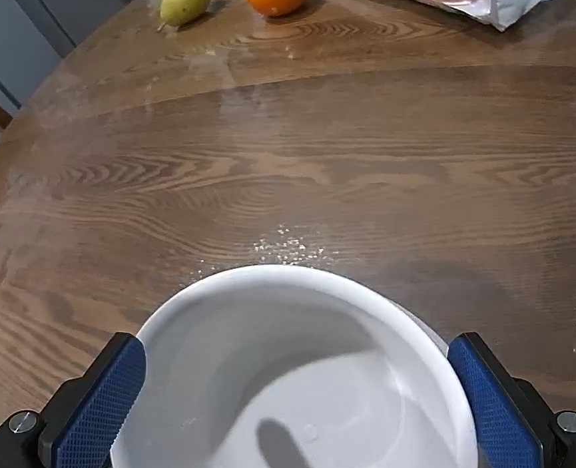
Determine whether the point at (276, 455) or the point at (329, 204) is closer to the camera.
point at (276, 455)
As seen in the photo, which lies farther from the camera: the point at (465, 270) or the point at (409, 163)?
point at (409, 163)
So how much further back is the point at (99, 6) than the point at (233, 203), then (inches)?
34.2
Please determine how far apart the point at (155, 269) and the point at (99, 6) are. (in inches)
51.1
